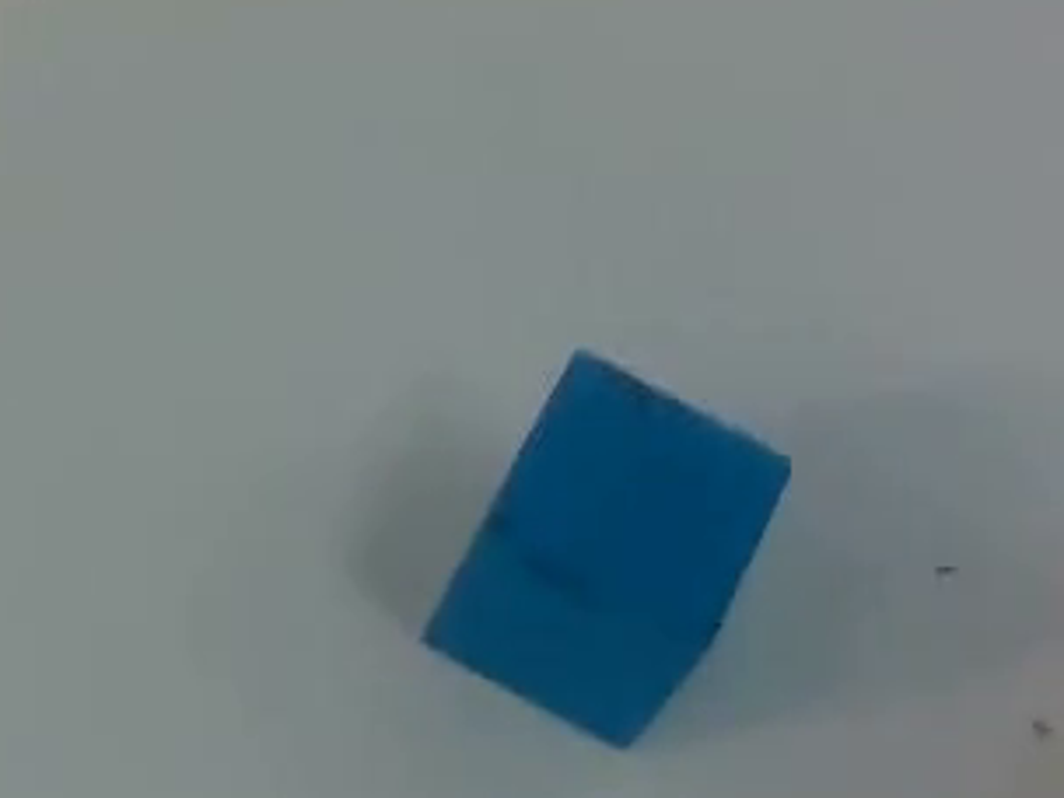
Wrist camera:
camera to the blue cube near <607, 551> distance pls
Its depth is about 16.1in.
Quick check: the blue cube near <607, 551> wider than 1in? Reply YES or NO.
YES
